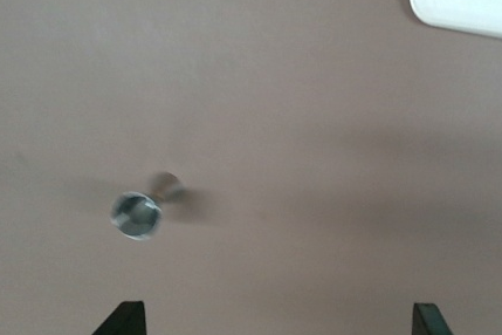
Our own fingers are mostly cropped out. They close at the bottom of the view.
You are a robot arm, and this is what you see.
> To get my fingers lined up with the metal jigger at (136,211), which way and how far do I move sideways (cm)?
left by 16.6 centimetres
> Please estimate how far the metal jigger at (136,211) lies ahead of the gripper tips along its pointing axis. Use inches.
about 11.7 inches
